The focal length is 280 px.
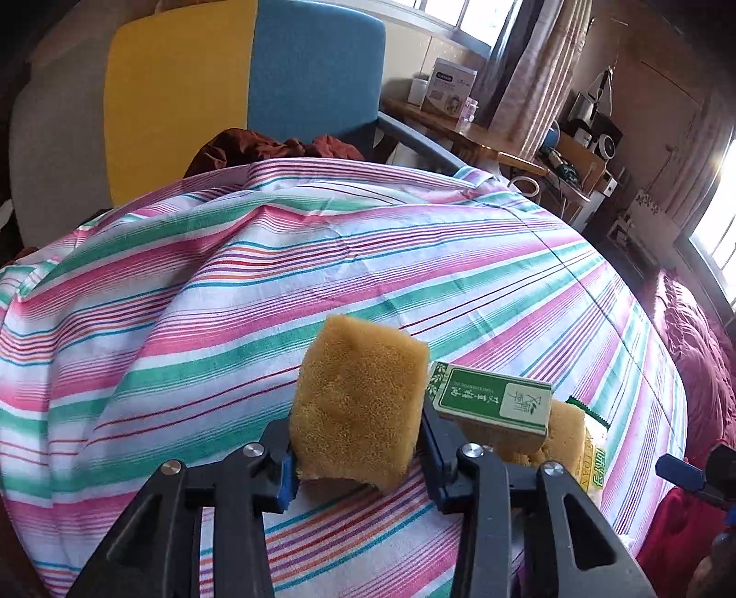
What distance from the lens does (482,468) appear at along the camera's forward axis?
6.5 centimetres

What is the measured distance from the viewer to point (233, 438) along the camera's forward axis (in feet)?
0.423

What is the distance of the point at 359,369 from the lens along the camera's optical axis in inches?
3.47

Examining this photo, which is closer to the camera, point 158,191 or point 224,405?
point 224,405

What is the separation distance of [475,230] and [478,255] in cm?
6.0

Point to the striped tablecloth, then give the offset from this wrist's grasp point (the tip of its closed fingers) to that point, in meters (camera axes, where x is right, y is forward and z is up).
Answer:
(322,258), offset (-0.032, 0.095, 0.086)

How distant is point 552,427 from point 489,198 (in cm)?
46.3

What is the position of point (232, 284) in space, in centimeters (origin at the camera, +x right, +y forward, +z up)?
(-8.9, 18.0, 2.5)

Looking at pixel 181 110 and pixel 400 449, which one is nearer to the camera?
pixel 400 449

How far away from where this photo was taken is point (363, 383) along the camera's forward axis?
8.6 cm

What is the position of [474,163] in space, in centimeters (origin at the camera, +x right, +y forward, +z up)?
(32.6, 68.4, 45.8)

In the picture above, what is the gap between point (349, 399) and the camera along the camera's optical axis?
85 millimetres

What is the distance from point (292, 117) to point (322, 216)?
21.23 inches

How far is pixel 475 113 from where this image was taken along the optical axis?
3.479ft

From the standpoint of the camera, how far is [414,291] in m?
0.228

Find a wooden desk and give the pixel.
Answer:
[460, 124]

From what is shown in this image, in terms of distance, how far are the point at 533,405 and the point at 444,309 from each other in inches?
4.70

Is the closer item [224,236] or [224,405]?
[224,405]

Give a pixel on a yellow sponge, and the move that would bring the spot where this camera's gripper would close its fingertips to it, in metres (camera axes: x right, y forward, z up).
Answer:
[359, 400], offset (0.000, -0.046, 0.010)

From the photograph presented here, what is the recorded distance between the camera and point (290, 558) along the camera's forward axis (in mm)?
98
